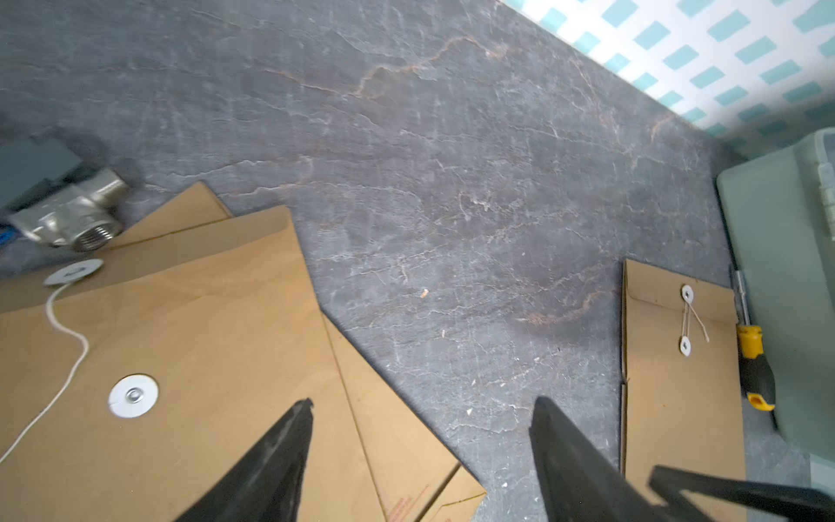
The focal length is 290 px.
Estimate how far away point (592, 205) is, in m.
0.361
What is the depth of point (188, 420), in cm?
19.5
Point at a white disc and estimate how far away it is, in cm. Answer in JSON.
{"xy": [135, 394], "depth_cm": 18.6}
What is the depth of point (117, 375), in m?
0.184
